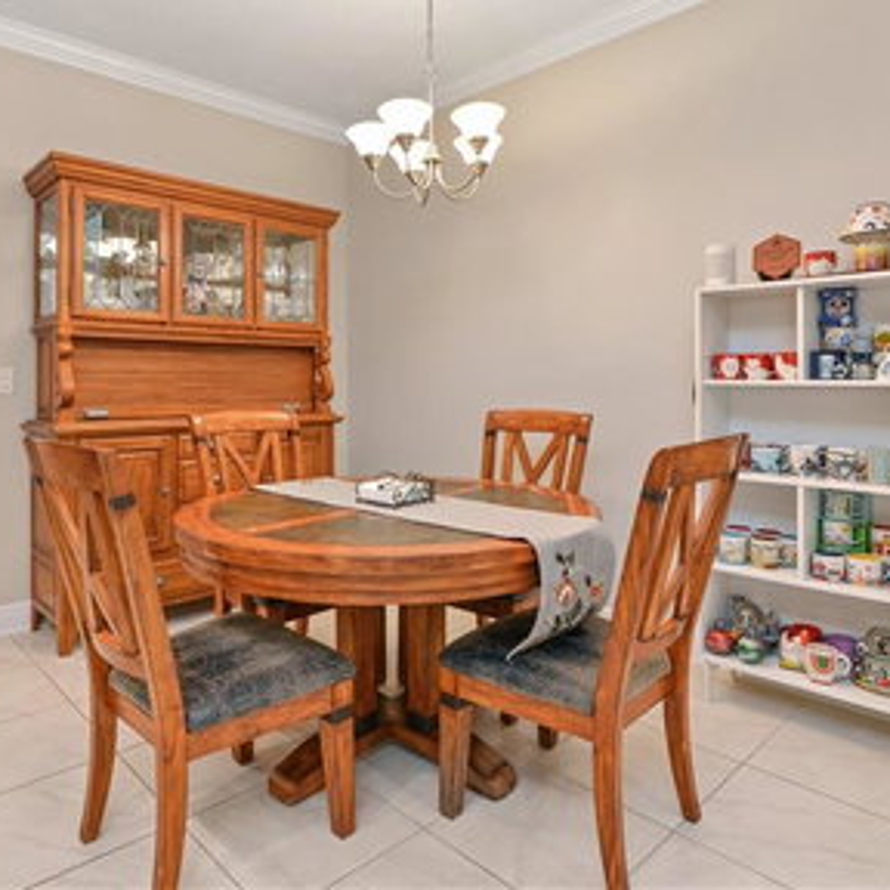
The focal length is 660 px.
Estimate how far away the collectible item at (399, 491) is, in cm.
219.7
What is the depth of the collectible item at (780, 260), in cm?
233.1
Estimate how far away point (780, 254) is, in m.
2.301
